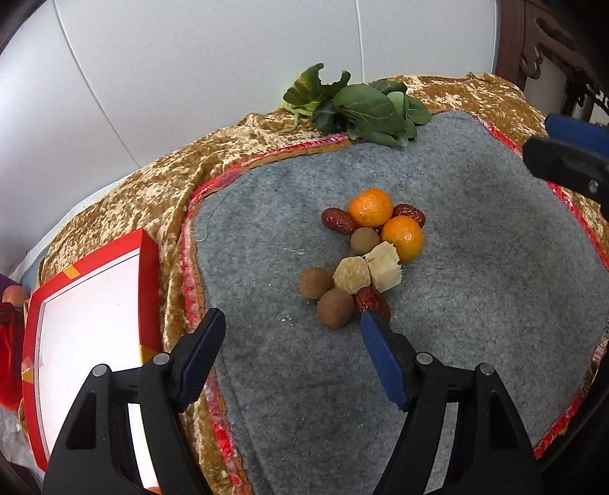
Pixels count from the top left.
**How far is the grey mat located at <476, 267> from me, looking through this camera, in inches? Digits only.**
5.4

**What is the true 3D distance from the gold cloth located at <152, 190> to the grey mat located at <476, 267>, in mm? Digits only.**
346

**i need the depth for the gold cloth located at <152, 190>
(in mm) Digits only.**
250

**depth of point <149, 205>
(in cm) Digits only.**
23.8

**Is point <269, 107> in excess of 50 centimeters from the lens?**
no

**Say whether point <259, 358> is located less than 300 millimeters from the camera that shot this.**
yes

